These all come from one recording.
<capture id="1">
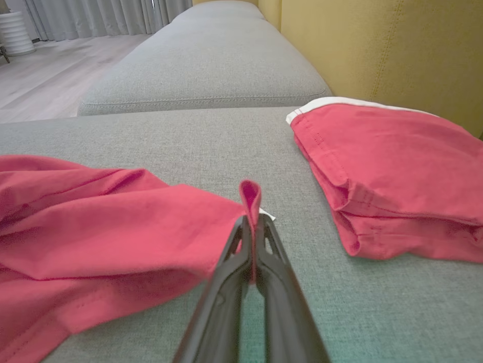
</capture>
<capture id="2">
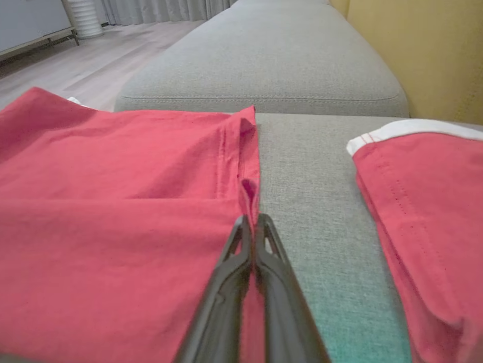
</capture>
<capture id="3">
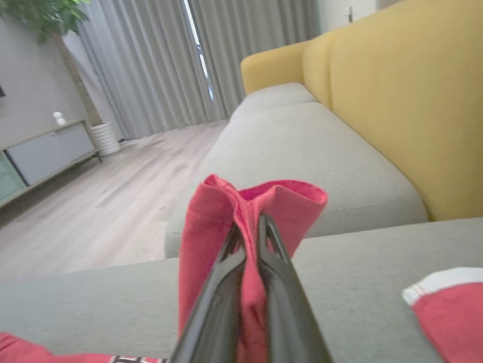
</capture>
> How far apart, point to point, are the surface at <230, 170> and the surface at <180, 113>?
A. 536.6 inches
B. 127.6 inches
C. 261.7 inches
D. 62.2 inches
B. 127.6 inches
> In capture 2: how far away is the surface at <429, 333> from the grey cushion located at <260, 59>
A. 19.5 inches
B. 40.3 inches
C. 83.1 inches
A. 19.5 inches
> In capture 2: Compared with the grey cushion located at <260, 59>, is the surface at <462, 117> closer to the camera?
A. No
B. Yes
B. Yes
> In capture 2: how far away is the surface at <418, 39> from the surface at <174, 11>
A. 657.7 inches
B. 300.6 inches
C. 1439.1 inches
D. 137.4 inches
D. 137.4 inches
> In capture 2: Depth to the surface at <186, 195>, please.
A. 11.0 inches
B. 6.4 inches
B. 6.4 inches
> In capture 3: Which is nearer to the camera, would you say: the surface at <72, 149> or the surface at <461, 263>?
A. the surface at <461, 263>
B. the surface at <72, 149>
A. the surface at <461, 263>
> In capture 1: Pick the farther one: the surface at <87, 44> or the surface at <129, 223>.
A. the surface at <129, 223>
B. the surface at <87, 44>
B. the surface at <87, 44>
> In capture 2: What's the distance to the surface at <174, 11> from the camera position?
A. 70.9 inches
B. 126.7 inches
B. 126.7 inches
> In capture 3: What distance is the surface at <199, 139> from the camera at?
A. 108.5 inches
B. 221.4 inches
A. 108.5 inches
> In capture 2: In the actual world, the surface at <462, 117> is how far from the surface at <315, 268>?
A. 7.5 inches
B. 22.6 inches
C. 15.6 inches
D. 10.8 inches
C. 15.6 inches
